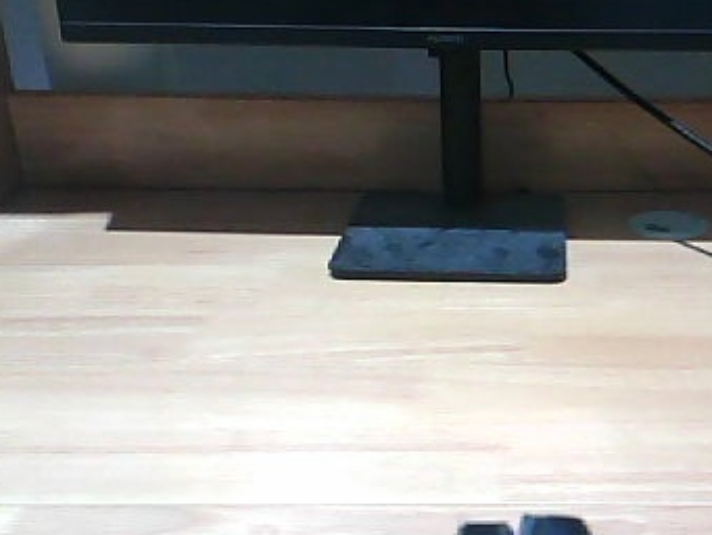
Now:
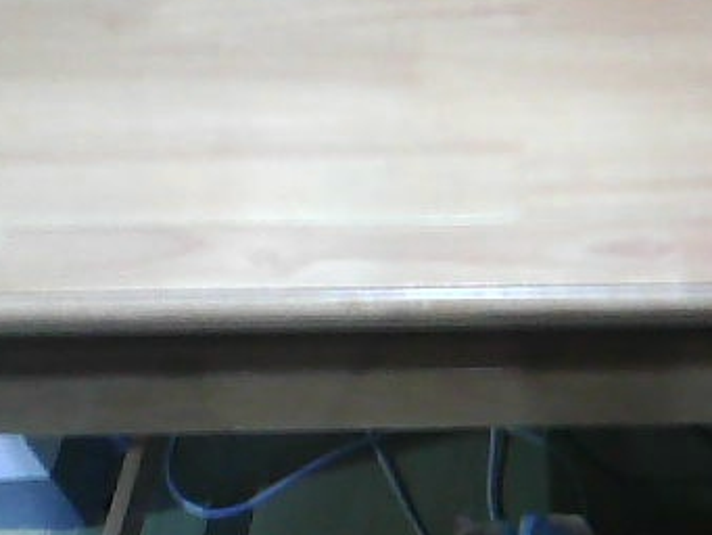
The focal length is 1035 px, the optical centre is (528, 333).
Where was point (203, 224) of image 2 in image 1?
[211, 504]
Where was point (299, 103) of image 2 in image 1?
[309, 412]
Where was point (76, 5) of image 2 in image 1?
[119, 340]
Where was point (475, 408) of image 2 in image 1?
out of view
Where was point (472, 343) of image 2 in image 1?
out of view
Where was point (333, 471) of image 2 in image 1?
out of view
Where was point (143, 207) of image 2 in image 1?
[156, 490]
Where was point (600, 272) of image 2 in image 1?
out of view
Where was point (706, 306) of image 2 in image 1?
out of view
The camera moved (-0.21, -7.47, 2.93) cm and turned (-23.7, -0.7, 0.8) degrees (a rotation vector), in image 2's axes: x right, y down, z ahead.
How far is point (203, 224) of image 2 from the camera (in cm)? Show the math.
In image 1: (211, 504)
Lens distortion: small
Without the rotation = (211, 504) rotated by (23.7, 0.7, -0.8) degrees = (219, 73)
Parallax in y = 73 − 224 = -151 px
Pixels from centre = 73 − 333 = -260 px
Depth = (focal length × move down − pixels from centre × move ahead) ÷ parallax = (1035 × (-7.47) − (-260) × 2.93) ÷ (-151) = (-7731.45 − (-761.8)) ÷ (-151) = -6969.65 ÷ (-151) = 46.2 cm
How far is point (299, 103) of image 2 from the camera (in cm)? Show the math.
In image 1: (309, 412)
Lens distortion: small
Without the rotation = (309, 412) rotated by (23.7, 0.7, -0.8) degrees = (309, -27)
Parallax in y = -27 − 103 = -130 px
Pixels from centre = -27 − 333 = -360 px
Depth = (focal length × move down − pixels from centre × move ahead) ÷ parallax = (1035 × (-7.47) − (-360) × 2.93) ÷ (-130) = (-7731.45 − (-1054.8)) ÷ (-130) = -6676.65 ÷ (-130) = 51.4 cm
